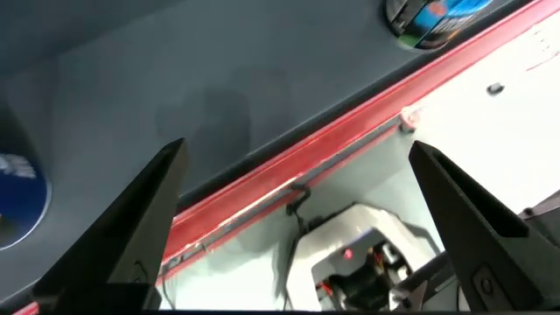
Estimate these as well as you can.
**Depth estimate for the point at <34, 178>, please. In mm, please.**
about 179 millimeters

**Next: the point at <363, 197> or the point at <17, 256>, which is closer to the camera?**
the point at <17, 256>

**From the camera's point of view, is the point at <375, 191> or the point at <140, 81> farther away?**
the point at <375, 191>

**Say how far the point at <34, 178> is from the point at <363, 197>. In mm, please.**
about 1183 millimeters

**Depth reading at the point at <239, 127> in mm?**
about 209 millimeters

**How far does the point at <389, 78> lie from the point of view of this shot in mm?**
about 231 millimeters

**From the point at <239, 127>, how far is the point at <17, 256> in mm?**
about 161 millimeters

